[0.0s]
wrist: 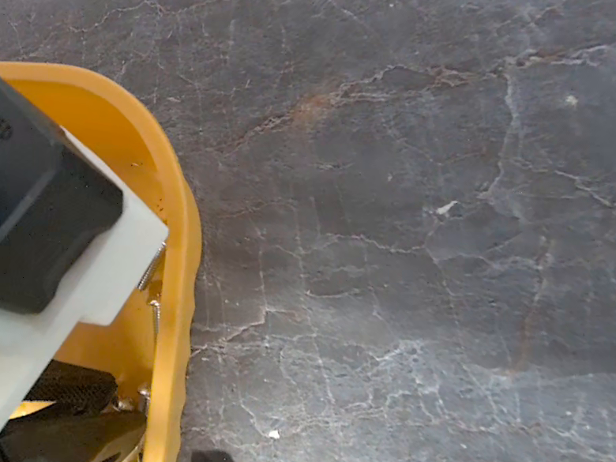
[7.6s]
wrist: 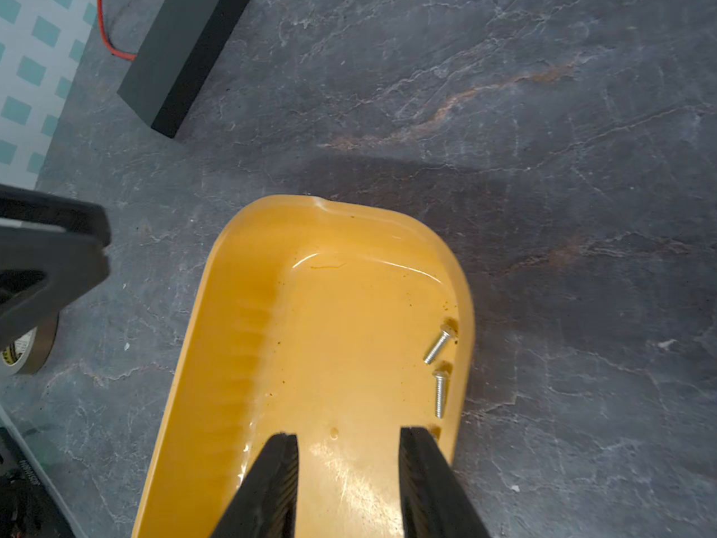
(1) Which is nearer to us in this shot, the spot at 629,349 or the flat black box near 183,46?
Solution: the spot at 629,349
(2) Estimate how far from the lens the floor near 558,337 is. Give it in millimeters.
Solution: 200 mm
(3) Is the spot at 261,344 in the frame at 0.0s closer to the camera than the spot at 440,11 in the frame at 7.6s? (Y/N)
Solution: Y
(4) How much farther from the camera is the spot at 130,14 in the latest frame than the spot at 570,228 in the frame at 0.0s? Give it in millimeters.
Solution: 285 mm
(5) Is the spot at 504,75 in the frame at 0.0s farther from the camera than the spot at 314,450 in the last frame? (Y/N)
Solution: N
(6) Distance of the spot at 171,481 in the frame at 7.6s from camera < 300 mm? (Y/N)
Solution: Y
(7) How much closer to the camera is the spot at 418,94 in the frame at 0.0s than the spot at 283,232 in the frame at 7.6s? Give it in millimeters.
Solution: 37 mm
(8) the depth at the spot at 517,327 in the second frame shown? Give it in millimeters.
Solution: 209 mm
